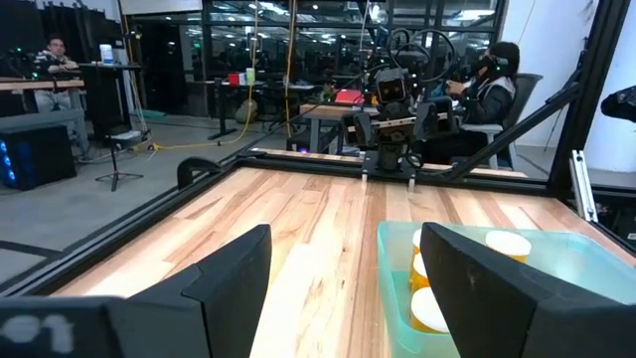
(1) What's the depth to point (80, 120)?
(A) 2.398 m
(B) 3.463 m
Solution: (B) 3.463 m
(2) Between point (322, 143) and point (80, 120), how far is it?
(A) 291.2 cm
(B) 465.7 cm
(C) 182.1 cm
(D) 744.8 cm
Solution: (A) 291.2 cm
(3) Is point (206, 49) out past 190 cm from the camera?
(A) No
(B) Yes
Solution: (B) Yes
